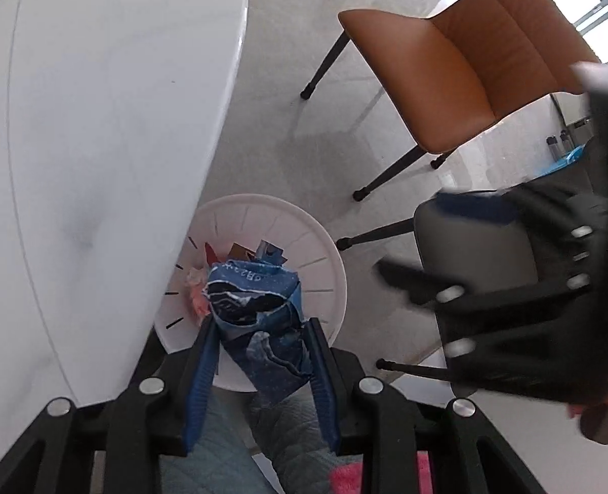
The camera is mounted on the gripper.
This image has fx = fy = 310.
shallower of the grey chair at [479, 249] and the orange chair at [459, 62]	the grey chair
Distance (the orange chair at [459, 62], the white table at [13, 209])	1.044 m
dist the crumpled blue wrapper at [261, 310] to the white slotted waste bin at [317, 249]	0.326 m
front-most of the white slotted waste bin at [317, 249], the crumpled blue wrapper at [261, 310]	the crumpled blue wrapper
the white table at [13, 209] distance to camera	0.118 m
